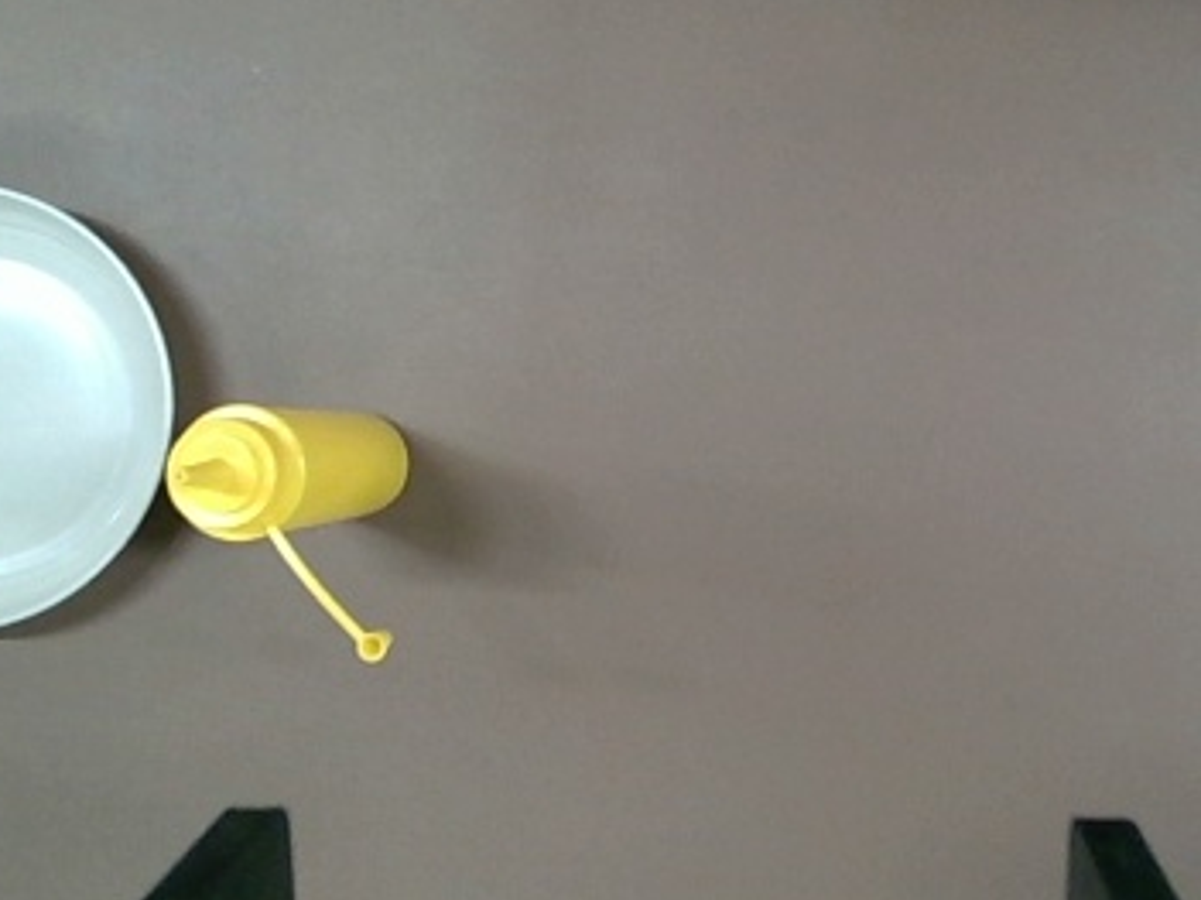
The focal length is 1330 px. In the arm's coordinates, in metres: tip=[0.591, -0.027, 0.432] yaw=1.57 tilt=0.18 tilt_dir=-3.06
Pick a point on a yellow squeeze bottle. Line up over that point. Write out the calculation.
Yellow squeeze bottle: at (258, 470)
Spot straight below the gripper: (763, 561)
Gap right in the image ≈ -0.169 m
Gap up in the image ≈ 0.045 m
Image right, in the arm's axes = (cos(yaw), sin(yaw)) = (cos(1.57), sin(1.57)) = (0.001, 1.000)
Image up, in the arm's axes = (-sin(yaw), cos(yaw)) = (-1.000, 0.001)
Move = gap right · image right + gap up · image up = -0.169 · (0.001, 1.000) + 0.045 · (-1.000, 0.001) = (-0.045, -0.169) m
Goal = tip + move = (0.591, -0.027) + (-0.045, -0.169) = (0.546, -0.196) m
Distance to move = √((-0.045)² + (-0.169)²) = 0.175 m
Already lined up (within 0.02 m)? 0.175 ≥ 0.02, so no
